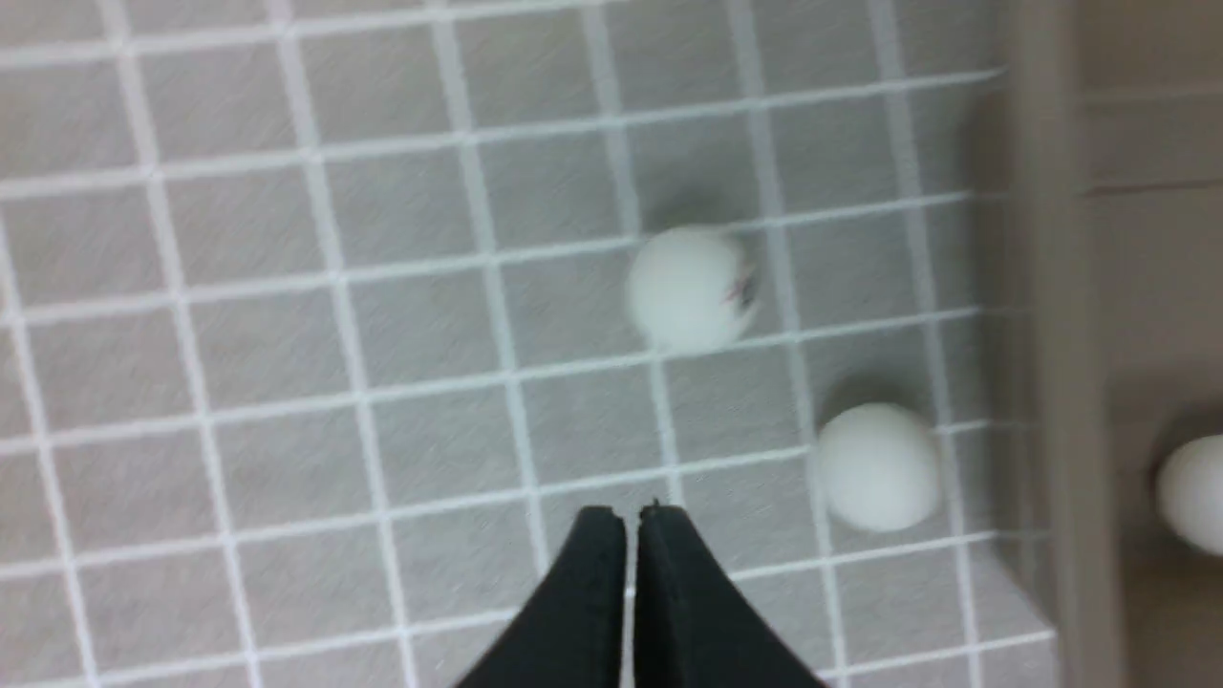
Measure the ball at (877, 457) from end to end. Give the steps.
True size: about 3.8 cm
Endpoints: (870, 405), (889, 531)
Size in pixels = sqrt((889 - 870)^2 + (531 - 405)^2) = 127 px
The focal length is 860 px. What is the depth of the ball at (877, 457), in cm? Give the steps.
Depth = focal length * true size / size in pixels = 860 * 3.8 / 127 = 25.7 cm
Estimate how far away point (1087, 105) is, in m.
0.29
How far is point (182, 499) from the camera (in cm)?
26.1
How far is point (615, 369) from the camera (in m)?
0.27
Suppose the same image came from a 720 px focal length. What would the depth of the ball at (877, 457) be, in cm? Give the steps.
Depth = focal length * true size / size in pixels = 720 * 3.8 / 127 = 21.5 cm
